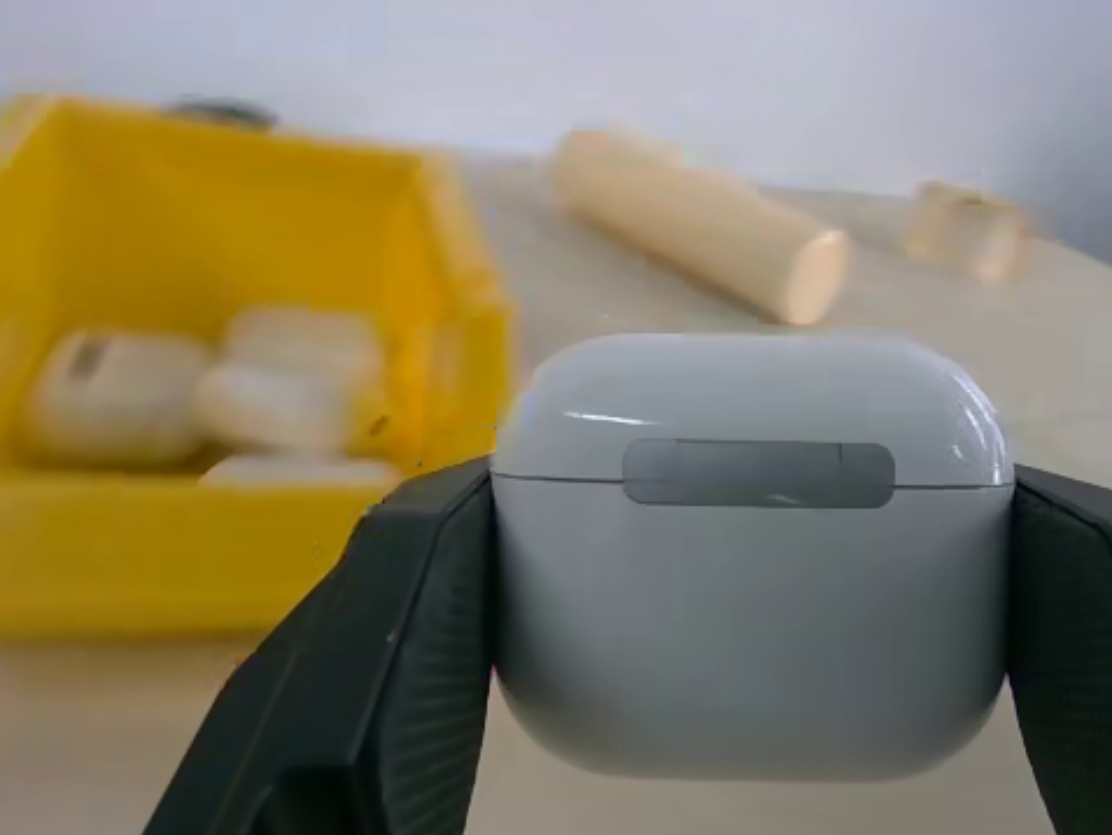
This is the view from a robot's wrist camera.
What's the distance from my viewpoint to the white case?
About 0.085 metres.
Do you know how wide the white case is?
About 0.048 metres.
